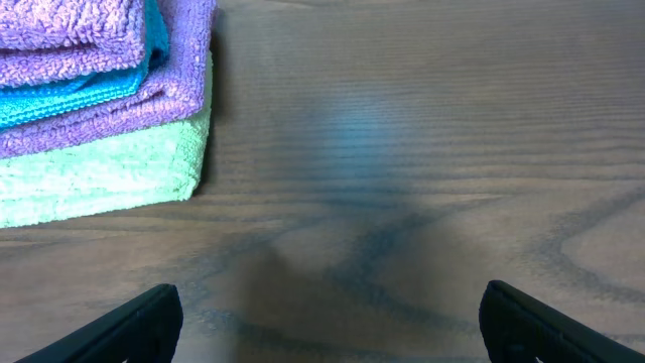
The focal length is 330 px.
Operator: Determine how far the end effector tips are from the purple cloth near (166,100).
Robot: 5.3 in
